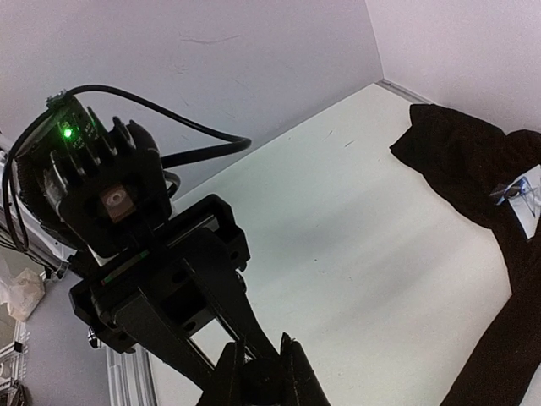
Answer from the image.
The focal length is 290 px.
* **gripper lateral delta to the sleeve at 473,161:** 0.312 metres to the right.
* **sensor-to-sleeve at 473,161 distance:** 0.356 metres.
